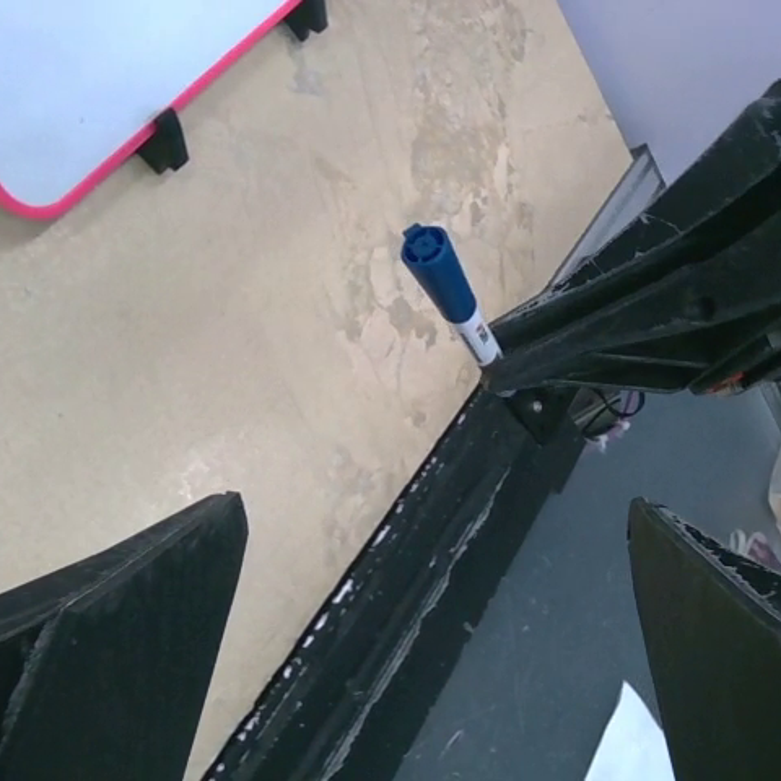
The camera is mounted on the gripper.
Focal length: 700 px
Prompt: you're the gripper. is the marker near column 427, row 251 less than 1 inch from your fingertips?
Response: No

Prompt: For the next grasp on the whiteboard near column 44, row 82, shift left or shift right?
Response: Left

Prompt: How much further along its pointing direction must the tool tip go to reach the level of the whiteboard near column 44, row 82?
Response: 22.2 centimeters

